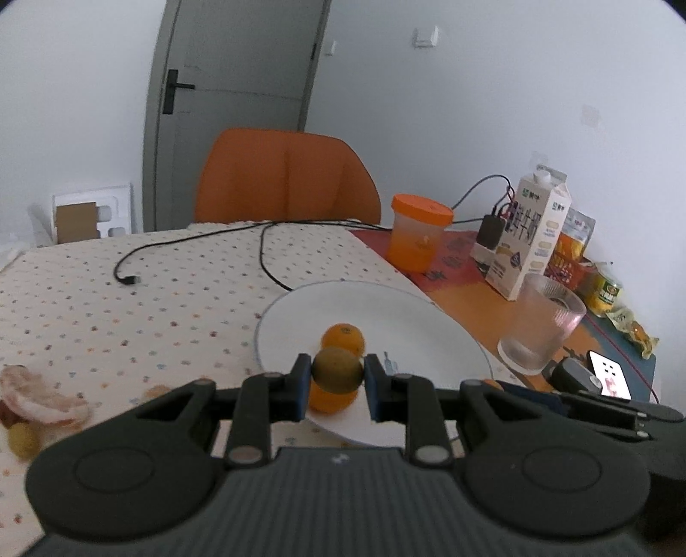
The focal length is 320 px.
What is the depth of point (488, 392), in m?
0.088
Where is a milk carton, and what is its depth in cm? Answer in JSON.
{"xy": [541, 202], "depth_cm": 40.2}
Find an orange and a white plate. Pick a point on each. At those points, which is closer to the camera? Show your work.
Orange: at (341, 335), depth ≈ 26.2 cm
White plate: at (413, 337), depth ≈ 31.8 cm
Depths: 26.2 < 31.8
Closer: orange
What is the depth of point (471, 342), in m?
0.287
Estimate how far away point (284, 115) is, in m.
1.547
